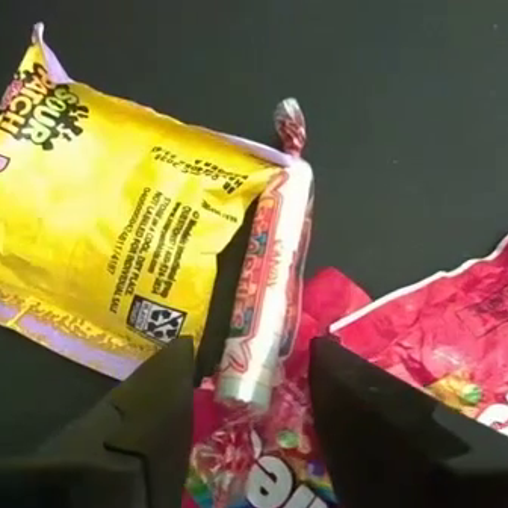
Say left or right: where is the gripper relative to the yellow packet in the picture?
right
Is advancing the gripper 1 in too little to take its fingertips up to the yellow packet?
No.
